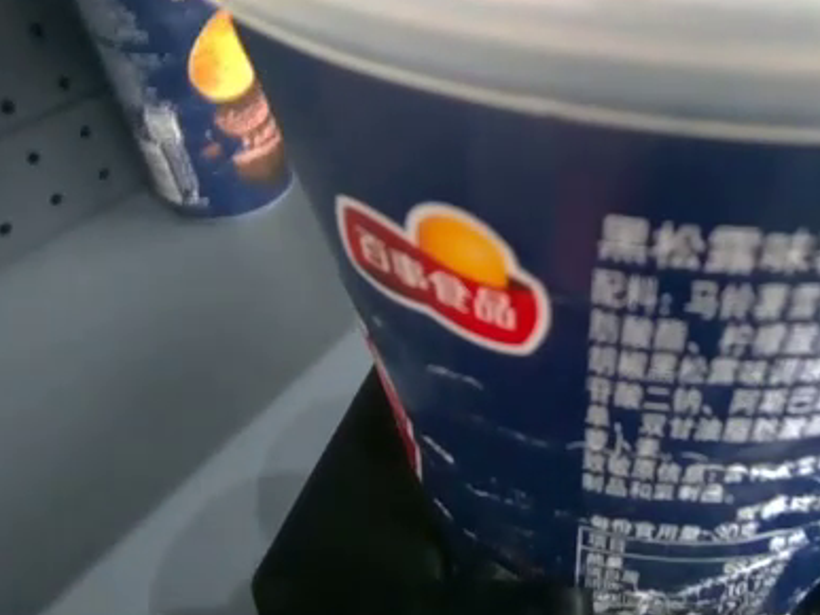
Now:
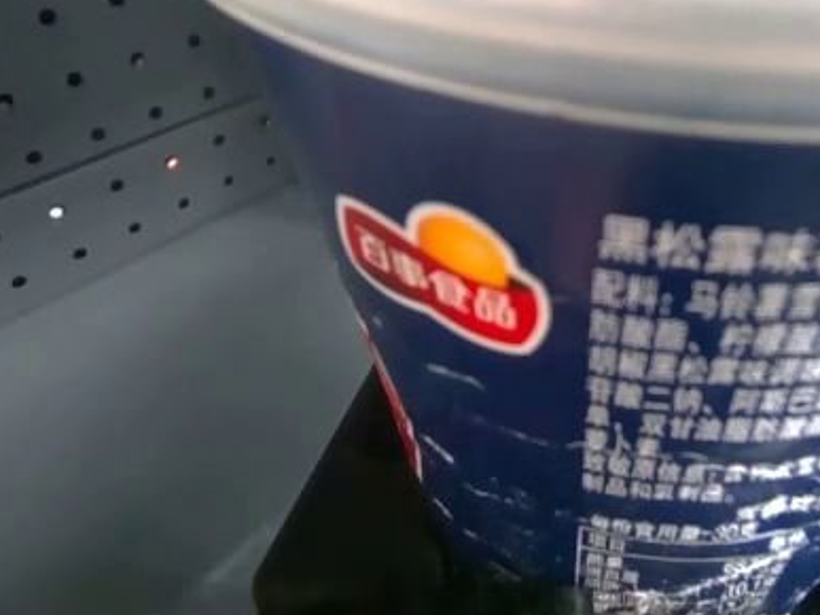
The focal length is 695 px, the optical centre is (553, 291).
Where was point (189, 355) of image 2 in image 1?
[16, 384]
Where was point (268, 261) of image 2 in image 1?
[104, 276]
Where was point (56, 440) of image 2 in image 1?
out of view
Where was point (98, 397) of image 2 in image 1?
out of view
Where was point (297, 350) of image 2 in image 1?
[138, 364]
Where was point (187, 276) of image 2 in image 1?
[13, 303]
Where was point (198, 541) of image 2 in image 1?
[29, 576]
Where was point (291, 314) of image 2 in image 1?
[130, 328]
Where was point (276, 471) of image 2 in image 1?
[117, 491]
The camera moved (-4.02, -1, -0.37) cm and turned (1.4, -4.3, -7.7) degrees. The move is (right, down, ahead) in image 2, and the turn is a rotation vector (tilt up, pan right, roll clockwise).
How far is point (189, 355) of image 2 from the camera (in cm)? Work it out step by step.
Same point in image 1: (16, 384)
Lens distortion: too large to triangulate
Estimated depth ≈ 27.7 cm
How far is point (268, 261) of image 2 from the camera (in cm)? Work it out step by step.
Same point in image 1: (104, 276)
Lens distortion: small
Without the rotation = (104, 276) rotated by (-1.4, 4.3, 7.7) degrees = (180, 239)
Parallax in x = 180 − 268 = -88 px
Pixels from centre = 180 − 553 = -373 px
Depth = (focal length × move right − pixels from centre × move ahead) ÷ parallax = (695 × (-4.02) − (-373) × (-0.37)) ÷ (-88) = (-2793.9 − 138.01) ÷ (-88) = -2931.91 ÷ (-88) = 33.3 cm
